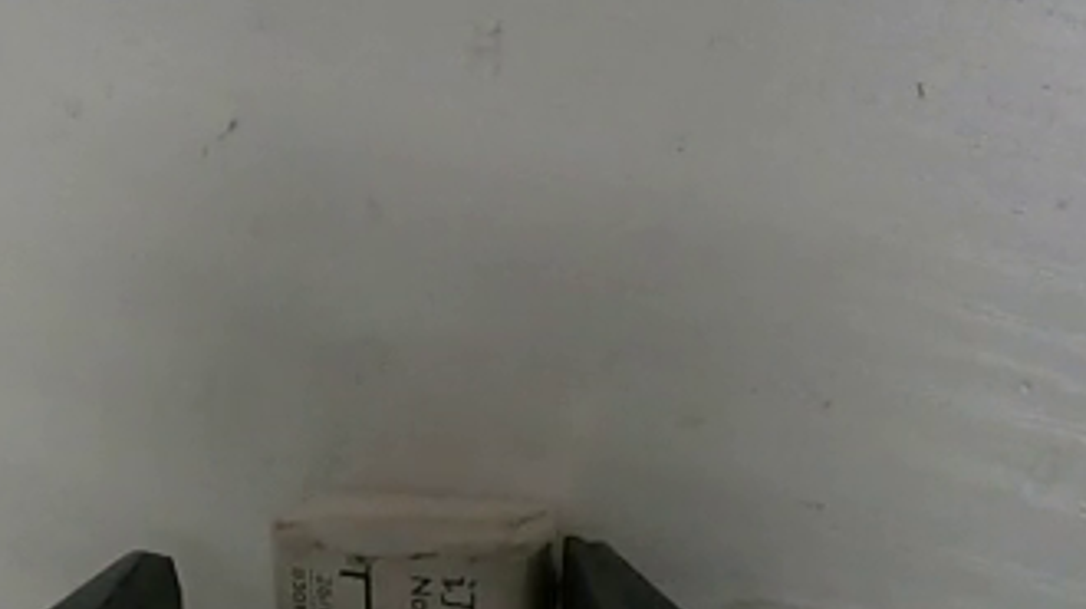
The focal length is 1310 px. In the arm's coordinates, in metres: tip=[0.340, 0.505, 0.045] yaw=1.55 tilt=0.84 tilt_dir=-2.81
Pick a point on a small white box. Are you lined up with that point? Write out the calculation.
Small white box: at (413, 597)
Spot straight below the gripper: (369, 576)
Gap right in the picture ≈ 0.009 m
Gap up in the picture ≈ 0.000 m
Picture right, in the arm's axes = (cos(yaw), sin(yaw)) = (cos(1.55), sin(1.55)) = (0.021, 1.000)
Picture up, in the arm's axes = (-sin(yaw), cos(yaw)) = (-1.000, 0.021)
Move = gap right × picture right + gap up × picture up = 0.009 × (0.021, 1.000) + 0.000 × (-1.000, 0.021) = (0.000, 0.009) m
New position = tip + move = (0.340, 0.505) + (0.000, 0.009) = (0.340, 0.514) m
Distance to move = √(0.000² + 0.009²) = 0.009 m
Lined up (within 0.02 m)? 0.009 < 0.02, so yes
